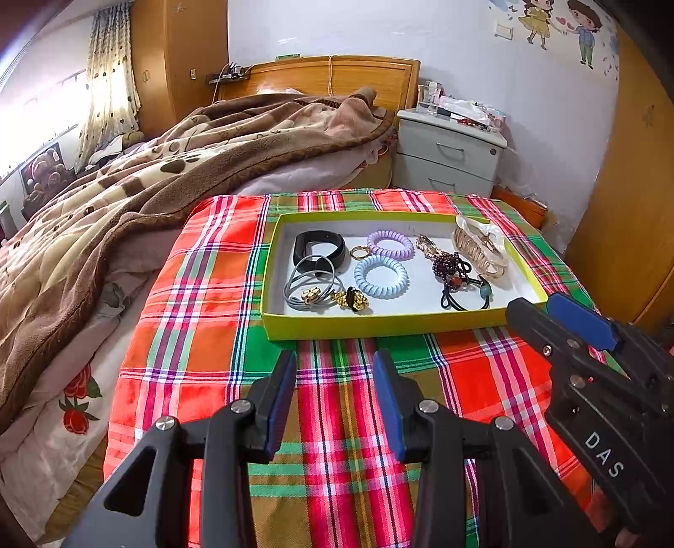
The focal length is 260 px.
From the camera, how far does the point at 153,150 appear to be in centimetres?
74.1

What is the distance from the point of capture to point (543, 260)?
29.2 centimetres

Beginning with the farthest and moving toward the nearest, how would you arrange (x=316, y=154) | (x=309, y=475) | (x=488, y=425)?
1. (x=316, y=154)
2. (x=309, y=475)
3. (x=488, y=425)

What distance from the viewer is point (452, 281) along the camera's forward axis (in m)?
0.246

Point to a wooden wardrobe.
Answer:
(632, 211)

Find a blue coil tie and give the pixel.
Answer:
[381,276]

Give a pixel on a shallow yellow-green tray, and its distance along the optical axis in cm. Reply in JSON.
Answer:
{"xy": [379, 327], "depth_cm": 19.7}

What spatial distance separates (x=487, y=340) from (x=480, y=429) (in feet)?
0.554

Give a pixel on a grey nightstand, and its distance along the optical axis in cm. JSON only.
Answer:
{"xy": [451, 156], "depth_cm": 76.1}

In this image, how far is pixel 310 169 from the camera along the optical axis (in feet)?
1.871

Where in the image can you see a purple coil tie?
(390, 245)

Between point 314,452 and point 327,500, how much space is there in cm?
3.6

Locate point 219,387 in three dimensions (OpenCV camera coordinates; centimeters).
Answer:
(-8.6, 7.4, 17.3)

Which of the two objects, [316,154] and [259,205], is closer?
[259,205]

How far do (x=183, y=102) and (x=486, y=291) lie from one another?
2050 millimetres

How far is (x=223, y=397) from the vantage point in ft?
0.549

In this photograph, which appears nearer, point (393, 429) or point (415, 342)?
point (393, 429)

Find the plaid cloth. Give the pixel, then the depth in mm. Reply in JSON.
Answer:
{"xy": [337, 422], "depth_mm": 164}

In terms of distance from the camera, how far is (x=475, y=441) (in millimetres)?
63

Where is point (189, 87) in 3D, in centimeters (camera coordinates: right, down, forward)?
(-101.6, -142.8, 119.9)

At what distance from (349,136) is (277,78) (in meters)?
1.078

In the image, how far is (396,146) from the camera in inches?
33.46

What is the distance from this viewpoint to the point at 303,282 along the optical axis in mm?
252
